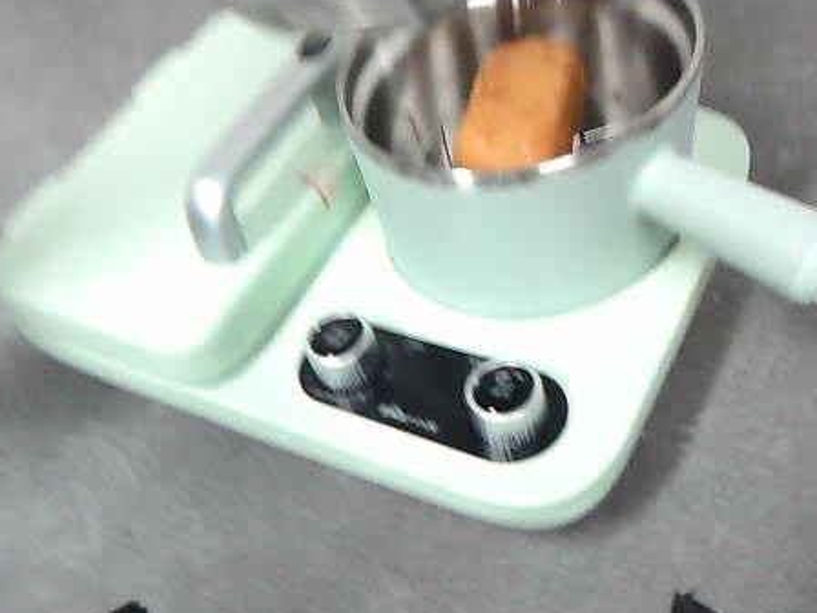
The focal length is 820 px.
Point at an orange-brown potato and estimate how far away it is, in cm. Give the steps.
Pixel: (520, 104)
Endpoints: (472, 93), (583, 121)
Span in pixels = √((583 - 472)² + (121 - 93)²) = 114 px
True span ≈ 5.2 cm
Depth = focal length · true span / span in pixels = 820 · 5.2 / 114 = 37.4 cm
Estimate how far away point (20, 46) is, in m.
0.770
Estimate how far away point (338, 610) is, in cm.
38.7
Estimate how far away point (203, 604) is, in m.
0.404
